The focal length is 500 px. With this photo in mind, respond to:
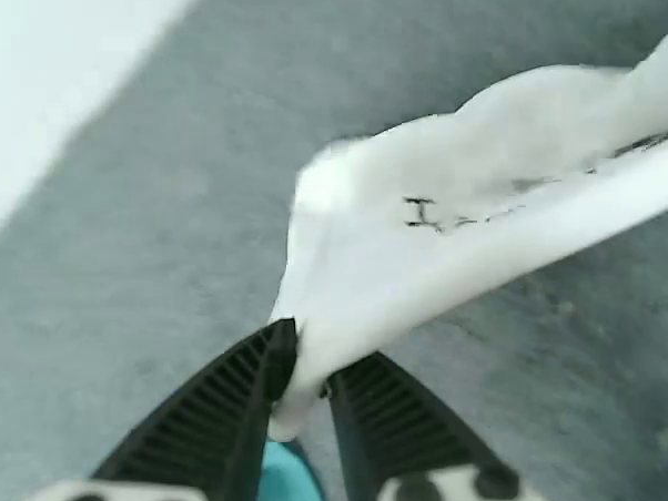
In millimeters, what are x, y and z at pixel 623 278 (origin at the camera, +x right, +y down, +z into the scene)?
(154, 15, 270)

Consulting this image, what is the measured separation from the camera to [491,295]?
0.292m

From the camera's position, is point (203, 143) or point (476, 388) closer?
point (476, 388)

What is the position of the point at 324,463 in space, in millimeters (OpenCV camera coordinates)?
(-6, 134, 316)

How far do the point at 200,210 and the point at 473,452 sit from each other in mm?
311

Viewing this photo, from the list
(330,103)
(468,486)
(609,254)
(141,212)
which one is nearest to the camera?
(468,486)

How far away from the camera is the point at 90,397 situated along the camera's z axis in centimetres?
38.2

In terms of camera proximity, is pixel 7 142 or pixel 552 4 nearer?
pixel 552 4

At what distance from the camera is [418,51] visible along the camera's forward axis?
31.8 centimetres

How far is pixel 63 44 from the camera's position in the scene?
36.5 centimetres

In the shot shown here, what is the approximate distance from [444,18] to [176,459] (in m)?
0.307

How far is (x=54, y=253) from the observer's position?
40.8cm

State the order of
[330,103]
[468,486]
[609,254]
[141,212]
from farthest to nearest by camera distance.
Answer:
1. [141,212]
2. [330,103]
3. [609,254]
4. [468,486]

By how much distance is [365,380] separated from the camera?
11.2 cm

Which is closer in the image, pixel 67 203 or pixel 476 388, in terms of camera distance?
pixel 476 388

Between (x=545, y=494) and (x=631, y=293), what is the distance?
118 millimetres

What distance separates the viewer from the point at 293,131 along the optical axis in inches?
13.55

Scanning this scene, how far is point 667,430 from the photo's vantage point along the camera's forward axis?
0.258 m

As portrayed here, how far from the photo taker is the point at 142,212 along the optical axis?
382mm

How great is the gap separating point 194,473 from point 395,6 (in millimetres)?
318

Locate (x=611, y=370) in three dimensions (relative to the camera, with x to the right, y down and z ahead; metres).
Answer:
(0.147, 0.064, 0.269)

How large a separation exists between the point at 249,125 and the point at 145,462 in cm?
30.3

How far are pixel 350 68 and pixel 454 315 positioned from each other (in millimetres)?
175
